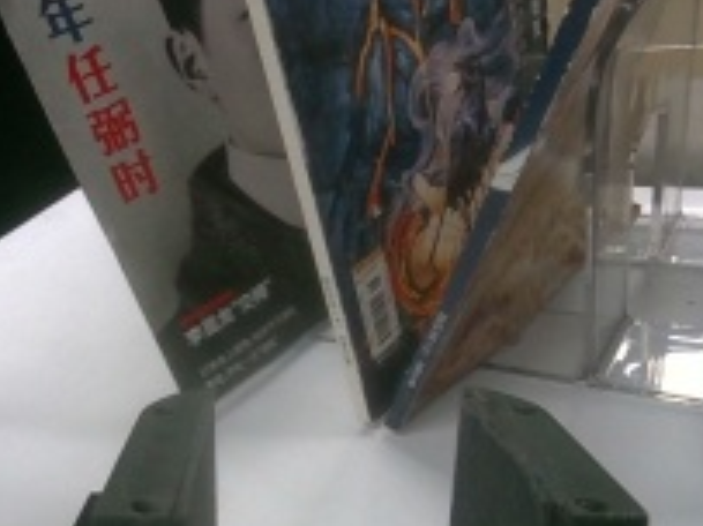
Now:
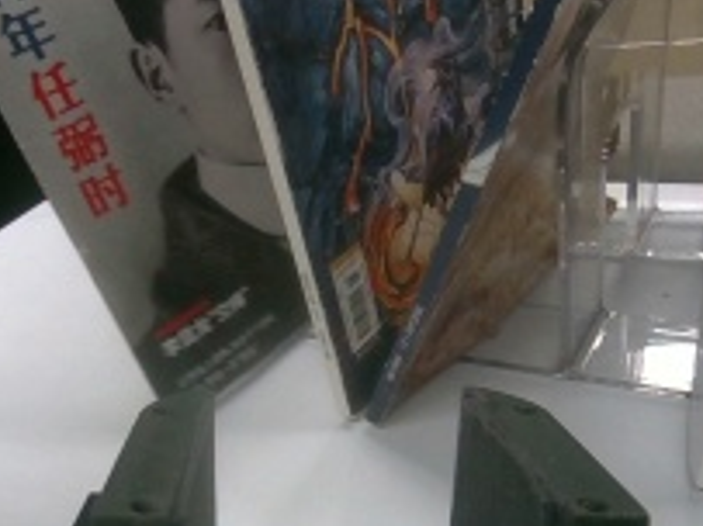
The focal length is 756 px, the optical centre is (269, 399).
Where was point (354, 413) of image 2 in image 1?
[374, 420]
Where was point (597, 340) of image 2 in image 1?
[622, 348]
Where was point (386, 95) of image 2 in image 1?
[410, 97]
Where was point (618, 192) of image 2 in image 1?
[642, 196]
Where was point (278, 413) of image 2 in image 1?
[296, 417]
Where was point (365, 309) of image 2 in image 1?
[386, 314]
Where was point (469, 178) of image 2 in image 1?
[497, 182]
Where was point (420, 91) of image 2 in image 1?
[444, 94]
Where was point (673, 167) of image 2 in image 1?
[698, 172]
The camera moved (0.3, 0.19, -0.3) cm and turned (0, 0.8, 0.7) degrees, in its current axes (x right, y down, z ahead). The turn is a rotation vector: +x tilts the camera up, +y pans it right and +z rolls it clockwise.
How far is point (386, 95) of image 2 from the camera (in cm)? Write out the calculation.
Match in image 1: (410, 97)
Lens distortion: small
Corrected for the turn = (410, 97) rotated by (0, -0.8, -0.7) degrees = (395, 96)
Disparity in x = 395 - 386 = 9 px, too small to triangulate
Depth ≈ 27.8 cm
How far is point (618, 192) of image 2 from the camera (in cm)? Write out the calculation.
Match in image 1: (642, 196)
Lens distortion: small
Corrected for the turn = (642, 196) rotated by (0, -0.8, -0.7) degrees = (626, 193)
Disparity in x = 626 - 618 = 8 px, too small to triangulate
Depth ≈ 36.7 cm
